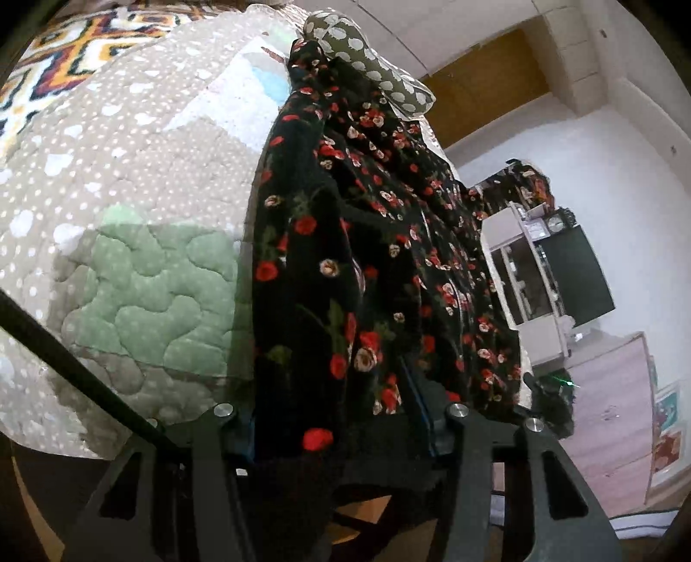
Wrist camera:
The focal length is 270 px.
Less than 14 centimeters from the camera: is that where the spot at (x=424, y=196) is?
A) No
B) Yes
A)
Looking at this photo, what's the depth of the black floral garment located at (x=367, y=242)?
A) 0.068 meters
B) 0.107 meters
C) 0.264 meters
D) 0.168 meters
D)
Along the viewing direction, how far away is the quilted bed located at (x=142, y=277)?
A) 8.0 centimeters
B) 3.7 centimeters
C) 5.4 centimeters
A)
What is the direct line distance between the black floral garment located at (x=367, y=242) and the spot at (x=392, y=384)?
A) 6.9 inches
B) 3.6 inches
B)
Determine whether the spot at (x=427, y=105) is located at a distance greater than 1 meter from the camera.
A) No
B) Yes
A)
